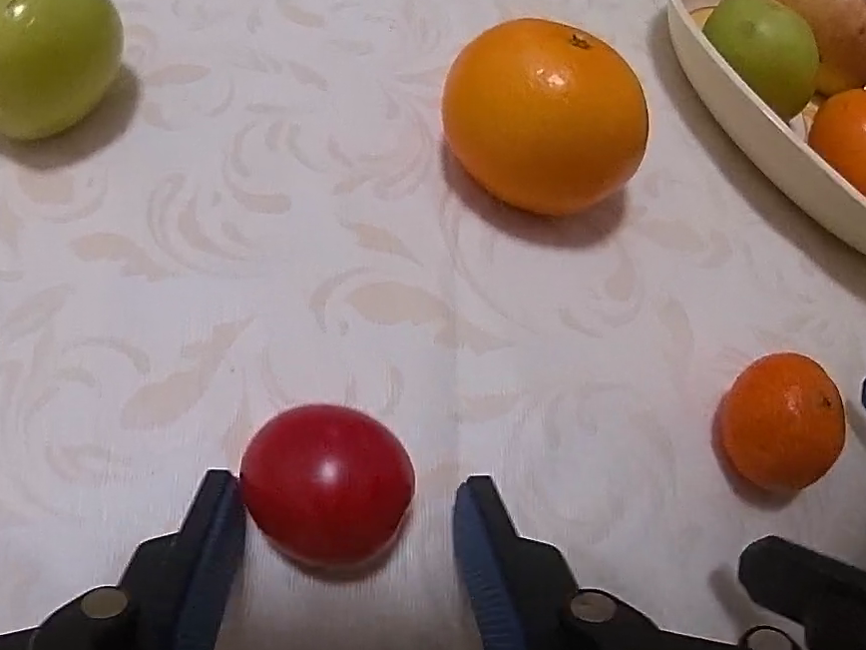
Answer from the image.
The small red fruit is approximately 1.3 inches in width.
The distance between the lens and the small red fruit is 4.1 inches.
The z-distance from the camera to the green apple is 5.4 inches.
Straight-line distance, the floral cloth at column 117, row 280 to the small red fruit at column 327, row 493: 3.2 inches.
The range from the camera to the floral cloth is 5.8 inches.
